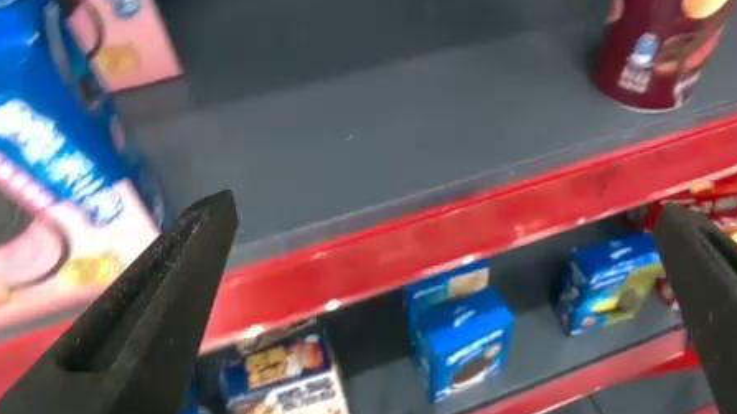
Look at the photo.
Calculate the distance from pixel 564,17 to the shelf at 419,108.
15.3 centimeters

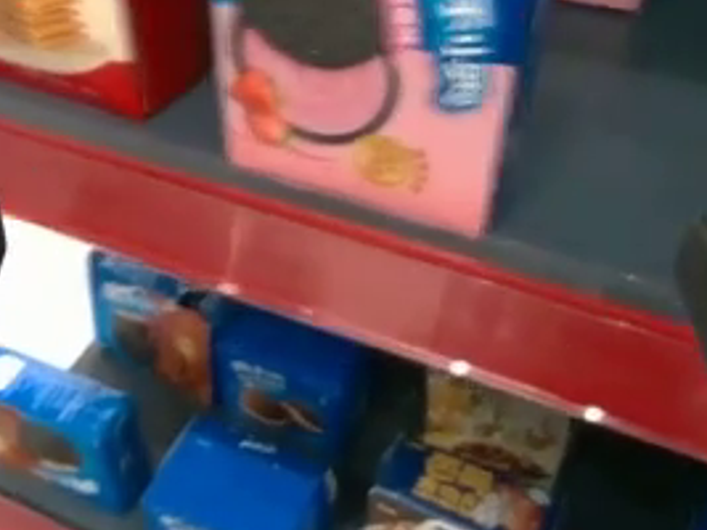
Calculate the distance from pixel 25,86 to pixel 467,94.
18.6 centimeters

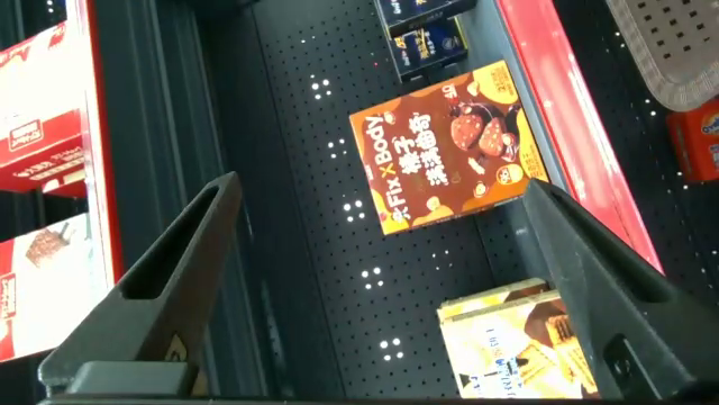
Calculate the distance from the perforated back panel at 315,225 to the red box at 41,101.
41.8 centimeters

